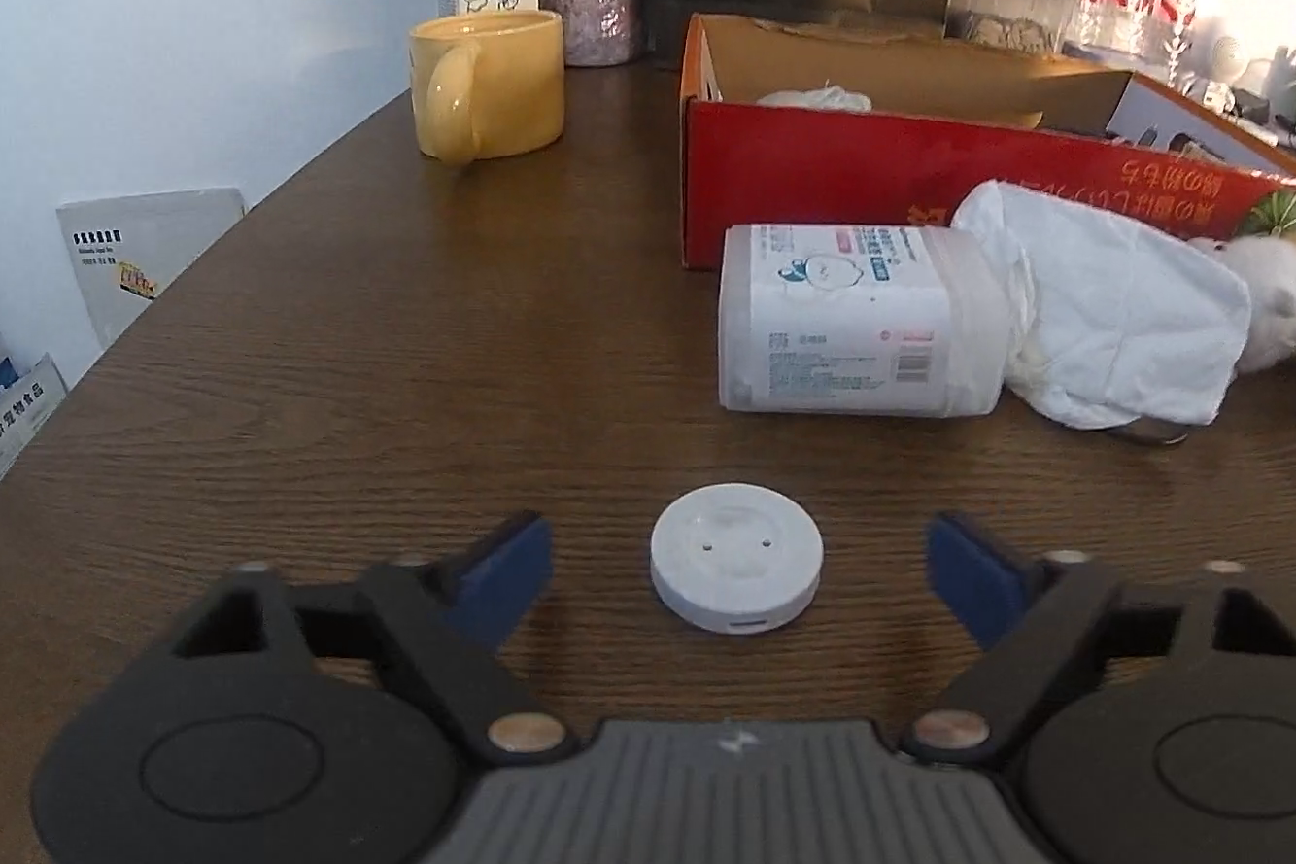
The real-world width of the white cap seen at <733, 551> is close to 1.6 in.
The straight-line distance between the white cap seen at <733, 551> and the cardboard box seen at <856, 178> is 6.3 in.
